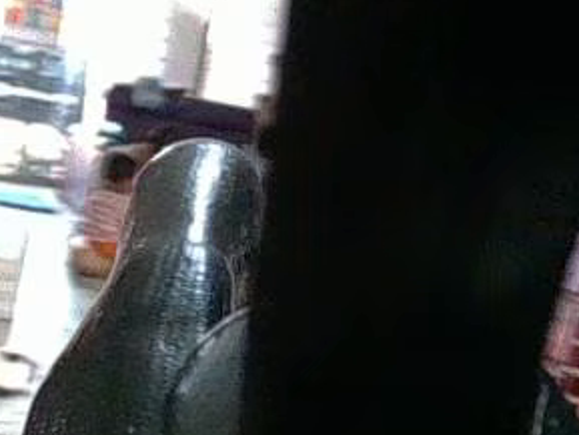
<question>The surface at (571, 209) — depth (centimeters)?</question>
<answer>5.5 centimeters</answer>
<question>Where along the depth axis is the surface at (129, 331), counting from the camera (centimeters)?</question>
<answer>6.9 centimeters</answer>
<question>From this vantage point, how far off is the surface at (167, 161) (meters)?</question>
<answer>0.096 meters</answer>
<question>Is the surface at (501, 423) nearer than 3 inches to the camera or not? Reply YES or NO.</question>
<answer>YES</answer>
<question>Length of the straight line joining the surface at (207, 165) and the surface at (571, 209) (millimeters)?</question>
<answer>47 millimeters</answer>
